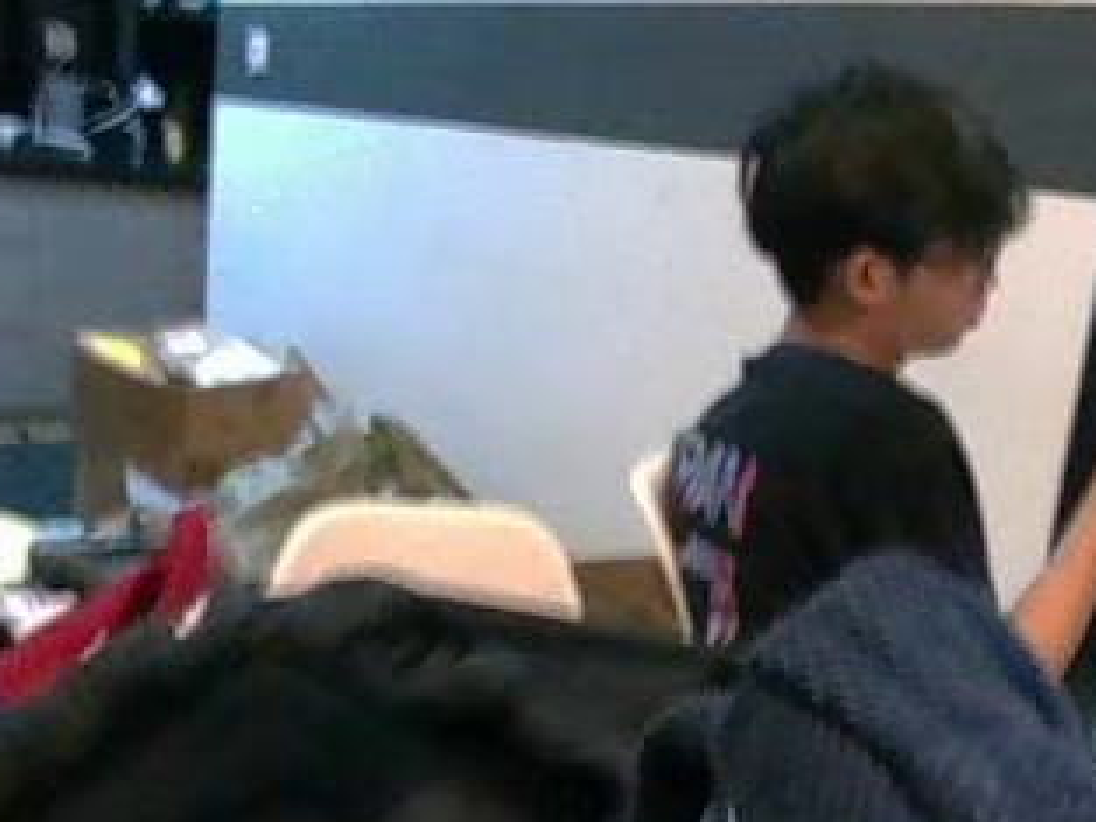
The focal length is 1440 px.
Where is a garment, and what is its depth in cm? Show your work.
Pixel: (817, 466)
Opposite edges: (671, 514), (961, 447)
Apparent size = √((961 - 671)² + (514 - 447)²) = 298 px
Actual size ≈ 26.0 cm
Depth = focal length · actual size / apparent size = 1440 · 26.0 / 298 = 125.6 cm
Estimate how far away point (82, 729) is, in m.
0.509
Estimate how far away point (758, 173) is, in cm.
127.1
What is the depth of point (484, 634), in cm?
54.1
